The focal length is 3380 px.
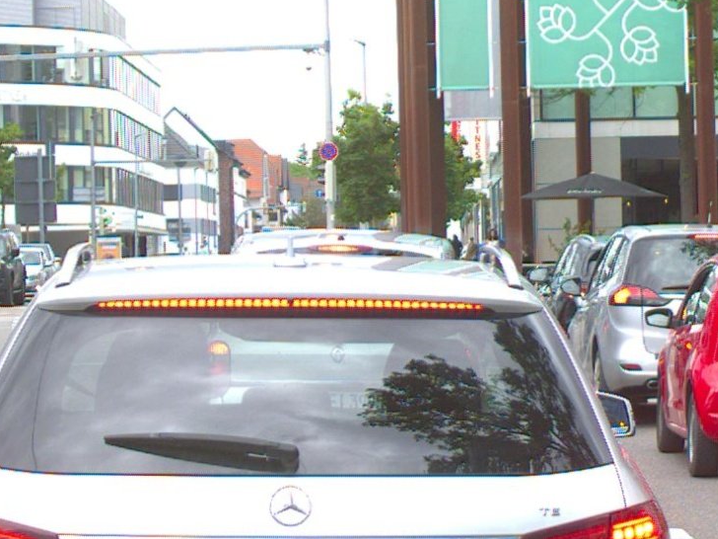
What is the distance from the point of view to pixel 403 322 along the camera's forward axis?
7380 millimetres

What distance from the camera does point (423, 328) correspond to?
7.38m

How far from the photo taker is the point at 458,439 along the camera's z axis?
23.4 ft

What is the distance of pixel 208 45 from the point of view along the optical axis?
76.4 meters

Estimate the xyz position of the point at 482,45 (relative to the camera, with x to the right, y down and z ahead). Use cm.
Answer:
(278, -498, 7593)

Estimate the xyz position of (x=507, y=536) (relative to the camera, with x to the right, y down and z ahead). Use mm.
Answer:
(311, 554, 7067)

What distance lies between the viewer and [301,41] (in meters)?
76.3

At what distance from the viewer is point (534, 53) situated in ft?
248

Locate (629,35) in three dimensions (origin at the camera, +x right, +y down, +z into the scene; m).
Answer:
(6.09, -5.23, 75.87)

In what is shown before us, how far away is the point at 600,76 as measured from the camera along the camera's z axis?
75.9 meters

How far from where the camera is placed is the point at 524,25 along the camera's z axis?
7598cm

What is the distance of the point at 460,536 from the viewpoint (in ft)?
23.1
